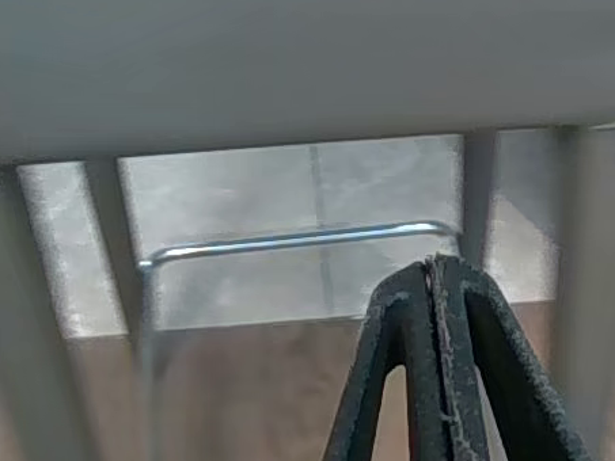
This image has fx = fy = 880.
The distance between the lens and pixel x=245, y=309 is 1.100 m.
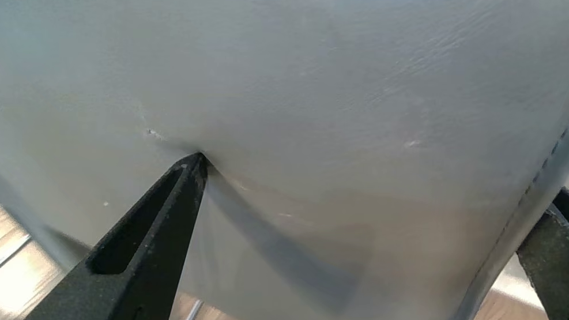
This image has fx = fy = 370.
The distance between the lens and pixel x=57, y=92 is 0.136 m.
